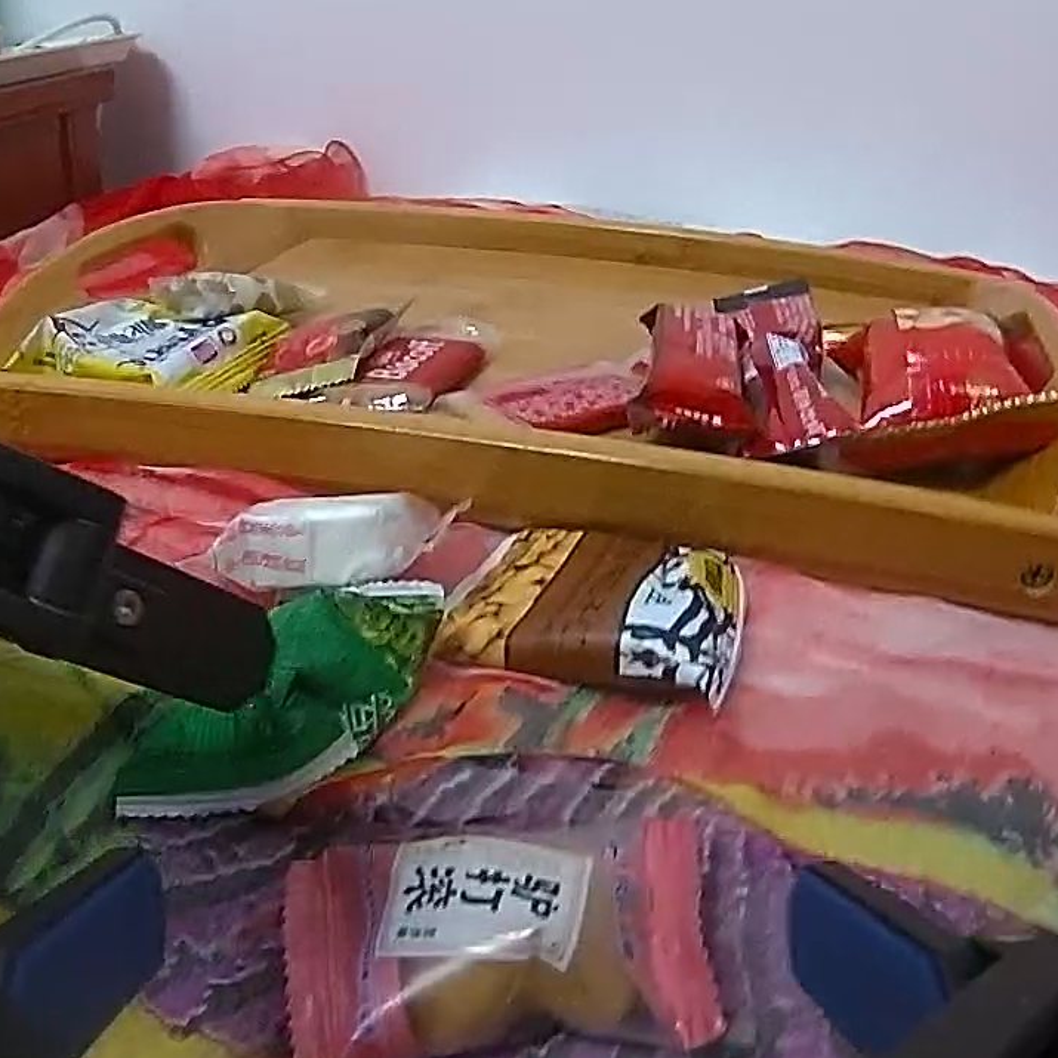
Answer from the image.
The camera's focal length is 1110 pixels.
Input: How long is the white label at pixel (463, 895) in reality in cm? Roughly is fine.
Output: 3 cm
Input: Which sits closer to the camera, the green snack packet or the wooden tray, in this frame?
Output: The green snack packet
